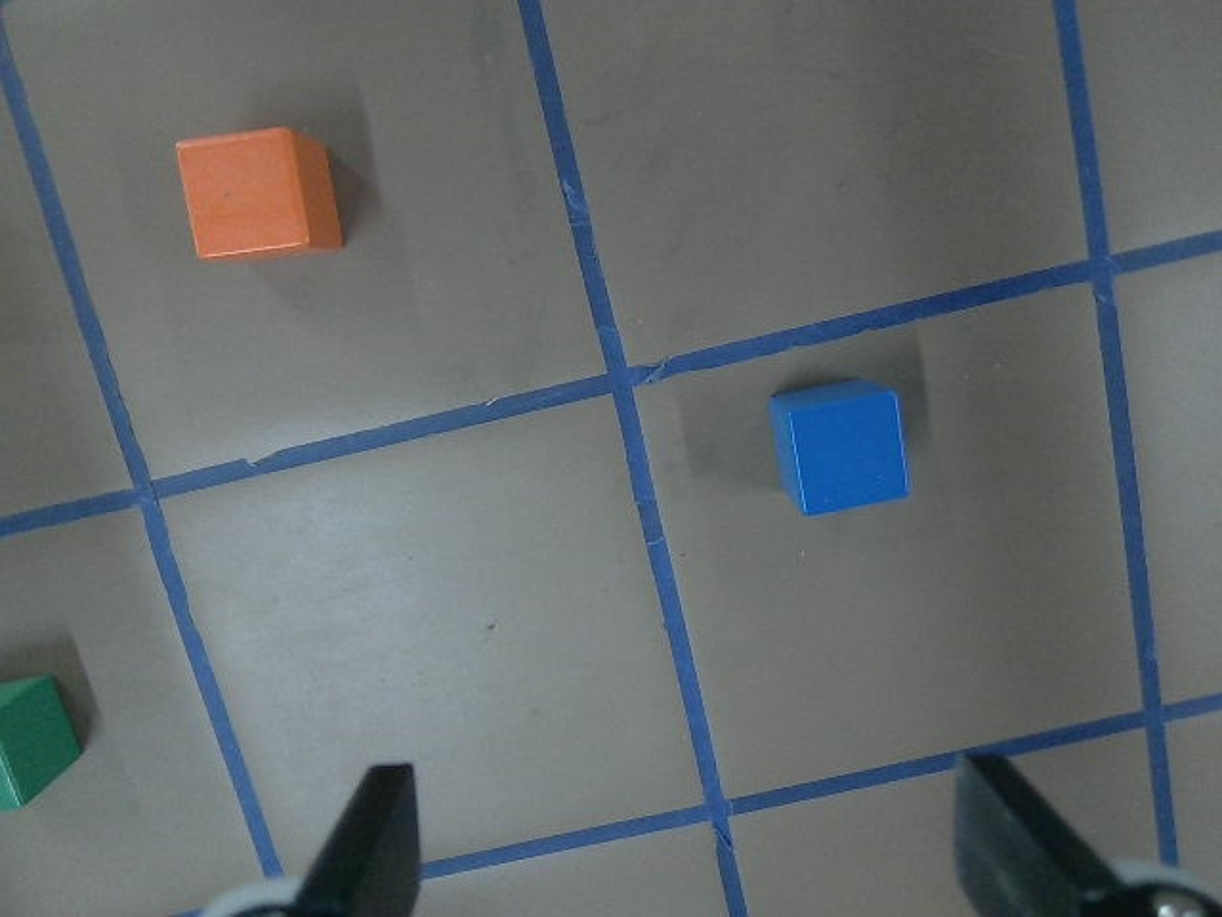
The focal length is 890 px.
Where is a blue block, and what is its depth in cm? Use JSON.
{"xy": [837, 430], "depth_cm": 38.8}
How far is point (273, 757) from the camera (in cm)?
47.6
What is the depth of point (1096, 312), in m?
0.43
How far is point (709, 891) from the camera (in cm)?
49.1
